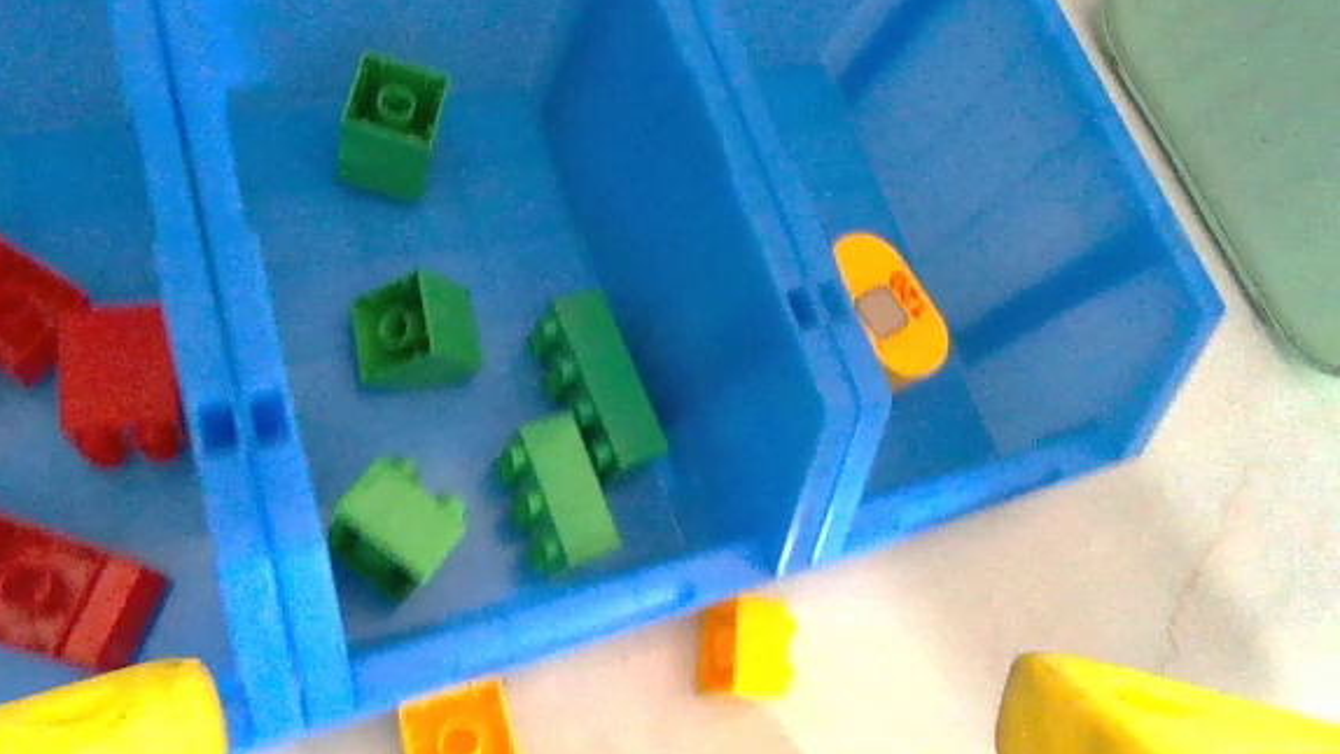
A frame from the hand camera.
**If the photo is cropped starting at the lower edge, would the green brick at pixel 393,113 be removed before the small orange-yellow brick at pixel 745,631?**
no

**Which way, right or left, should the view swing so the shot moves off the green brick at pixel 393,113 and onto the small orange-yellow brick at pixel 745,631?**
right

**Would a robot that believes the small orange-yellow brick at pixel 745,631 is further right than the green brick at pixel 393,113 in this view be mistaken?**
no

**Scanning the photo from top to bottom, do you reach the green brick at pixel 393,113 before the small orange-yellow brick at pixel 745,631?**
yes

